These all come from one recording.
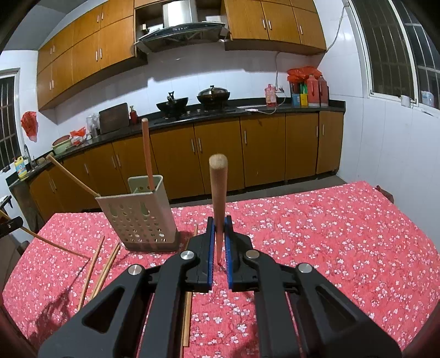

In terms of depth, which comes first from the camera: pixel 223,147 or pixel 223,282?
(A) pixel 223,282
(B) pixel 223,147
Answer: (A) pixel 223,282
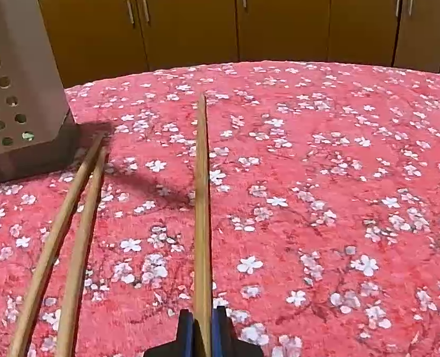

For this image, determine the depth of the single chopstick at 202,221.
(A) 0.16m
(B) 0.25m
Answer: (A) 0.16m
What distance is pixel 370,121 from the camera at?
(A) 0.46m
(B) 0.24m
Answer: (B) 0.24m
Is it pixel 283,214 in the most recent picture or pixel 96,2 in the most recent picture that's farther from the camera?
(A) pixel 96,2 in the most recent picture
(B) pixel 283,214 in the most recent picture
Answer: (A) pixel 96,2 in the most recent picture
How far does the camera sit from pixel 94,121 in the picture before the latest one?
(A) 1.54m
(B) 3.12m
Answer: (A) 1.54m
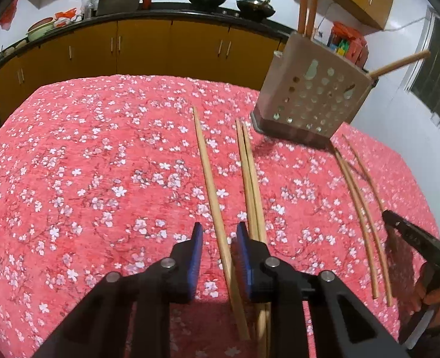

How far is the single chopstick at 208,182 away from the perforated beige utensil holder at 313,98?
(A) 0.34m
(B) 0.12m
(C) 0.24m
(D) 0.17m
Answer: (D) 0.17m
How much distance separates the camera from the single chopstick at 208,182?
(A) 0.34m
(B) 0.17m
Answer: (B) 0.17m
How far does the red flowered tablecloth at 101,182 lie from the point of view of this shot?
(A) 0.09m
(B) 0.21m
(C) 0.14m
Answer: (C) 0.14m
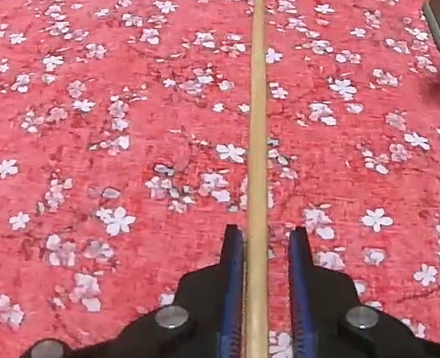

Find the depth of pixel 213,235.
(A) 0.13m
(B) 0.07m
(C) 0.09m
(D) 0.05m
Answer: (A) 0.13m
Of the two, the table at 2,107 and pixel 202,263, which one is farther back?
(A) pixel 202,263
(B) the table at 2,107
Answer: (B) the table at 2,107
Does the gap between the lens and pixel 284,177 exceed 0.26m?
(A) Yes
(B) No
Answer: (B) No
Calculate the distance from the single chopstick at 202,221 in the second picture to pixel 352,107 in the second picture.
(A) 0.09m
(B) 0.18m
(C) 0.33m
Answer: (B) 0.18m
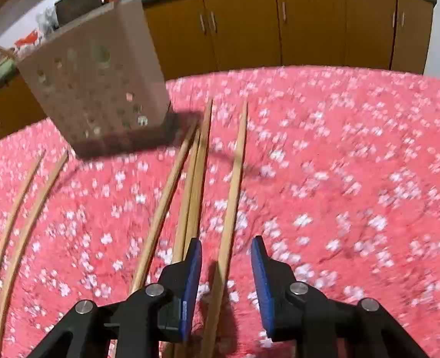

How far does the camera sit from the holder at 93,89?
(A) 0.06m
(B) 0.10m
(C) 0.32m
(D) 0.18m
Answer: (D) 0.18m
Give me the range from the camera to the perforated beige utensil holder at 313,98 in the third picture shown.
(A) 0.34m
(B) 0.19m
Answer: (B) 0.19m
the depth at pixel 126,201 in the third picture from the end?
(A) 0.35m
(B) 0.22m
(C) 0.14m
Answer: (C) 0.14m
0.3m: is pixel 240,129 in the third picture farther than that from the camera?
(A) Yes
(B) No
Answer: (B) No
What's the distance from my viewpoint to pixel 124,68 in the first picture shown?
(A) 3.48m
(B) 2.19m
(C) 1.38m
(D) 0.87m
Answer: (C) 1.38m
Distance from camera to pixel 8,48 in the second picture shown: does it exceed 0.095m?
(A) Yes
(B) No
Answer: (A) Yes
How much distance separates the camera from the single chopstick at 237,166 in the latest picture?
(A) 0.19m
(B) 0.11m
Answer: (A) 0.19m
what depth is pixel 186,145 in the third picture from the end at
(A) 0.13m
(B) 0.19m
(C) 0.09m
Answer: (B) 0.19m
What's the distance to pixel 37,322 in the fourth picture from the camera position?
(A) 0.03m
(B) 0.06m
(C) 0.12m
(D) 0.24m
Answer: (C) 0.12m
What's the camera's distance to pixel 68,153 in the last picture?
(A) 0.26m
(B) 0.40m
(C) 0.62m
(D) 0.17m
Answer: (A) 0.26m
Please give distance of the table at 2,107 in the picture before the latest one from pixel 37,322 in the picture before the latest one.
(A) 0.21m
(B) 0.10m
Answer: (B) 0.10m
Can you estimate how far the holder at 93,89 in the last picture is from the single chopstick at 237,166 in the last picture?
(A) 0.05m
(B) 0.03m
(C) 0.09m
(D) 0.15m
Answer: (D) 0.15m
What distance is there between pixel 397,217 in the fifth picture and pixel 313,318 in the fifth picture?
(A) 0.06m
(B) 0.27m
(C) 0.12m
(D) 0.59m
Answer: (C) 0.12m
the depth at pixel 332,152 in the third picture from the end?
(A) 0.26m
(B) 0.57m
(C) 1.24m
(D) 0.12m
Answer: (A) 0.26m
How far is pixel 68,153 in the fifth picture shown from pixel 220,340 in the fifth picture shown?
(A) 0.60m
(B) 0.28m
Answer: (B) 0.28m
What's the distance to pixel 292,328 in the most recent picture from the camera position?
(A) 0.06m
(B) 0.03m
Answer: (A) 0.06m
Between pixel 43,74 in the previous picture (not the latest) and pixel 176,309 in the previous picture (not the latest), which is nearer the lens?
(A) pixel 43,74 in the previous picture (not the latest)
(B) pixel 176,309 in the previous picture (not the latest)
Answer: (B) pixel 176,309 in the previous picture (not the latest)
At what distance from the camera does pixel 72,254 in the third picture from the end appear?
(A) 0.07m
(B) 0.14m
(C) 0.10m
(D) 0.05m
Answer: (C) 0.10m
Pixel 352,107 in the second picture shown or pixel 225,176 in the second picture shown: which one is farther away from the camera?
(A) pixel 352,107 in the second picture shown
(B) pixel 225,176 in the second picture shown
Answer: (A) pixel 352,107 in the second picture shown
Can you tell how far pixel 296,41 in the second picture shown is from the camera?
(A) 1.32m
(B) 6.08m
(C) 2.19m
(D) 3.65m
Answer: (A) 1.32m
